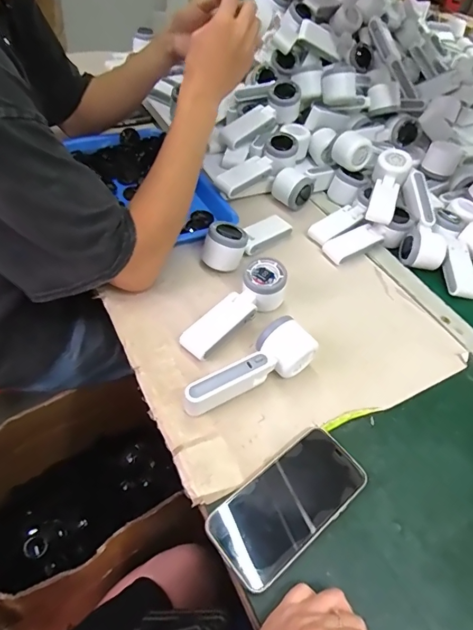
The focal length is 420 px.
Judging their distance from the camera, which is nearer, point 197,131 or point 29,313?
point 197,131

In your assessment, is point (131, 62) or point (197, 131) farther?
point (131, 62)

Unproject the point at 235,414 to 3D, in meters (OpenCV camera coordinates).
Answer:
(-0.001, 0.110, 0.470)

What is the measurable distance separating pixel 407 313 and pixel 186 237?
1.114 feet

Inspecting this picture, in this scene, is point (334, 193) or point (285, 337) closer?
point (285, 337)

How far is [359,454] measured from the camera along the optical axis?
454 millimetres

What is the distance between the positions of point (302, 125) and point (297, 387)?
535mm

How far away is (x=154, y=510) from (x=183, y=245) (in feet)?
1.35

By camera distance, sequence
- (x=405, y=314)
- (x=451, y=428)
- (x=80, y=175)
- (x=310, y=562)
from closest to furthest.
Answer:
(x=310, y=562), (x=80, y=175), (x=451, y=428), (x=405, y=314)

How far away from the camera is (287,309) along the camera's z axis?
58.5cm

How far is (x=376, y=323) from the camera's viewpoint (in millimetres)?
599

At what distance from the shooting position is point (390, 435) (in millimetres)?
476

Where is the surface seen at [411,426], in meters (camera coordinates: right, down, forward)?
(0.200, 0.128, 0.484)

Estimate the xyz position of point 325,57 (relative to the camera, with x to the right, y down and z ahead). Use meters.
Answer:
(0.195, -0.565, 0.920)

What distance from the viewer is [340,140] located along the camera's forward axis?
73.5 centimetres

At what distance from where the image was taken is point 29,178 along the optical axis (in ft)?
1.43

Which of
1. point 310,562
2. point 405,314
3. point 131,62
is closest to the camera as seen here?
point 310,562

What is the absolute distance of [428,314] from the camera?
61.1 centimetres

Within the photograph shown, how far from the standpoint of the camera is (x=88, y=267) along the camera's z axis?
511 mm

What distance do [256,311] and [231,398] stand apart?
0.13 meters

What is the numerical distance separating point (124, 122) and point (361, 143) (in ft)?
1.56

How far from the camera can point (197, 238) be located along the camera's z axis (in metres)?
0.64

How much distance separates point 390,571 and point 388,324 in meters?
0.31
